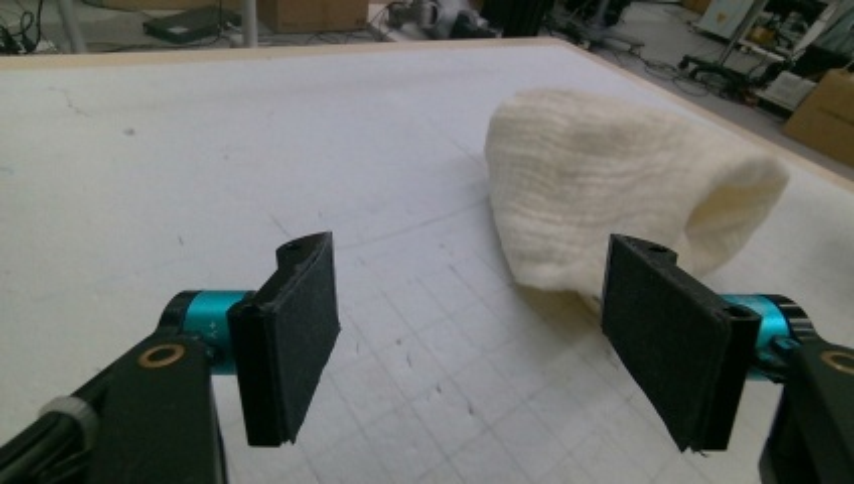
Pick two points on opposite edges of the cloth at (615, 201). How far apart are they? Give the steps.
Real size: about 13.9 cm
Edges: (489, 176), (754, 229)
Apparent size = sqrt((754 - 489)^2 + (229 - 176)^2) = 270 px
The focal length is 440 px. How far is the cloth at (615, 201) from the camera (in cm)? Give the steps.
Distance = focal length * real size / apparent size = 440 * 13.9 / 270 = 22.7 cm
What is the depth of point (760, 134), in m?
2.52
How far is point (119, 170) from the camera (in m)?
0.23
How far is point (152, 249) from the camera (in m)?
0.19
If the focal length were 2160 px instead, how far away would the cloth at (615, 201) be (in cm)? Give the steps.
Distance = focal length * real size / apparent size = 2160 * 13.9 / 270 = 111.2 cm
